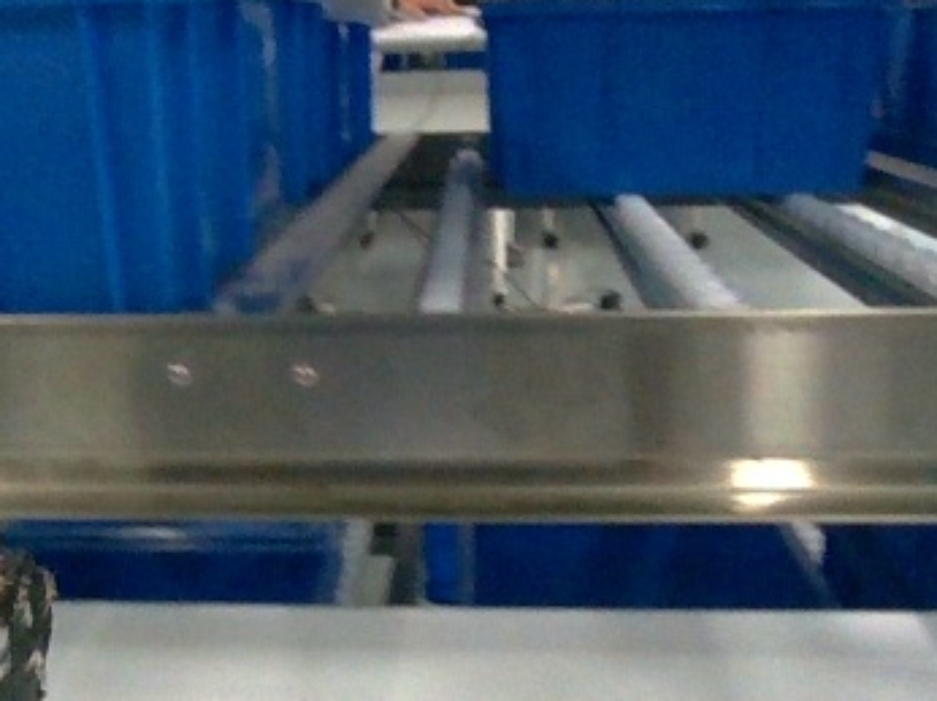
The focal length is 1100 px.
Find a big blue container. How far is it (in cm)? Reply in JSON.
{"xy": [664, 96], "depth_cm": 91.4}
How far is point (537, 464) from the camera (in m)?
0.489
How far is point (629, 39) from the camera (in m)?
0.900
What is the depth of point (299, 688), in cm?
51.5
